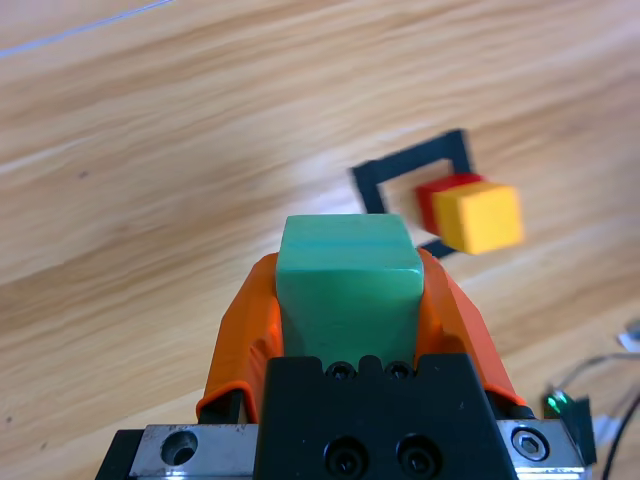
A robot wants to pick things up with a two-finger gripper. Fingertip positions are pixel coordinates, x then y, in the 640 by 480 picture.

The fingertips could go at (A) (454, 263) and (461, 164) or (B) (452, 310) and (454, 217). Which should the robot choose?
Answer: A

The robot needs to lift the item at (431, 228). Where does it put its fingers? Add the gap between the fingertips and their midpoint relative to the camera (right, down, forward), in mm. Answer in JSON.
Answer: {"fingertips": [[463, 163], [473, 260]], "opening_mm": 73, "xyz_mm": [109, -22, 285]}

